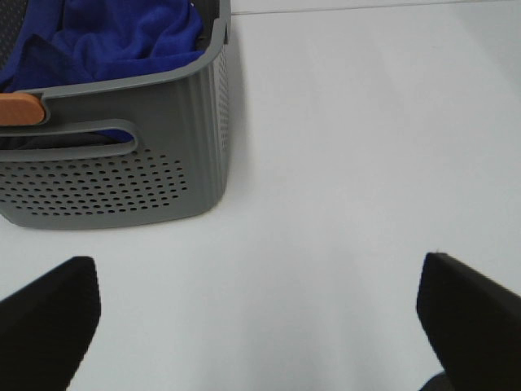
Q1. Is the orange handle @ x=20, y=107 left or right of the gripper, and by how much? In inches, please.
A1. left by 6.0

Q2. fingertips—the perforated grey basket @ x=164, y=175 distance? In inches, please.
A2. 9.9

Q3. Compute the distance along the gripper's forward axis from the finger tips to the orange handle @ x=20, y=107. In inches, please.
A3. 6.3

